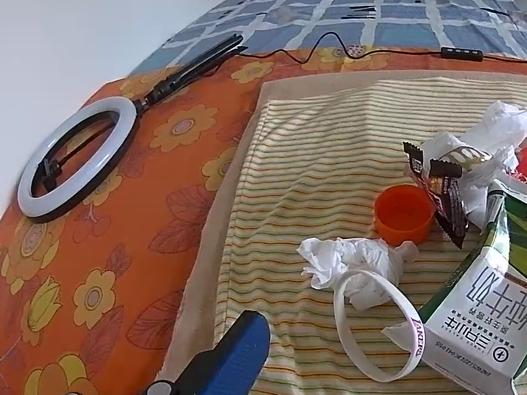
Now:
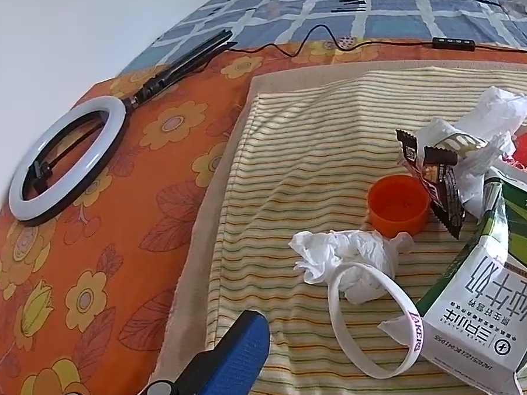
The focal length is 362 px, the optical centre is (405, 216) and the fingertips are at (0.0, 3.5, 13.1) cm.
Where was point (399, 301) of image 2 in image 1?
[402, 308]
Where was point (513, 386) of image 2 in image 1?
[510, 392]
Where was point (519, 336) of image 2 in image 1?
[517, 344]
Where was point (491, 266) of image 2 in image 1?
[492, 276]
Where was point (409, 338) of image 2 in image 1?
[411, 344]
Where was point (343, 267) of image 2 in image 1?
[349, 274]
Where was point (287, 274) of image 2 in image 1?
[294, 279]
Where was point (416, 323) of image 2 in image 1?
[418, 329]
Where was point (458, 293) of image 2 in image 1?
[460, 302]
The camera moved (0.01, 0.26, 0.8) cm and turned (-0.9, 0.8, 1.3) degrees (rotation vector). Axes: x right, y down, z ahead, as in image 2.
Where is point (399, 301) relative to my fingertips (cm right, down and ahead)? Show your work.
Same point in image 1: (402, 308)
Lens distortion: small
Without the rotation = (402, 308) rotated by (0.9, -0.8, -1.3) degrees = (399, 302)
Disparity in y = 302 - 301 = 1 px, too small to triangulate
Depth by eye ≈ 19.0 cm
Right of the camera ≈ -0.4 cm
Down from the camera ≈ 4.6 cm
Offset = (right, down, depth) - fingertips = (-0.4, 4.6, 19.0) - (0.0, 3.5, 13.1) = (-0.4, 1.1, 5.9) cm
Would the fingertips close on that exact spot? no
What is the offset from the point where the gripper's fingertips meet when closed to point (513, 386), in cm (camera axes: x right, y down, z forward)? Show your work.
Same point in image 1: (510, 392)
Lens distortion: too large to triangulate
Depth by eye ≈ 18.0 cm
Right of the camera ≈ 6.1 cm
Down from the camera ≈ 9.6 cm
Offset = (right, down, depth) - fingertips = (6.1, 9.6, 18.0) - (0.0, 3.5, 13.1) = (6.1, 6.1, 4.9) cm
Would the fingertips close on that exact spot? no
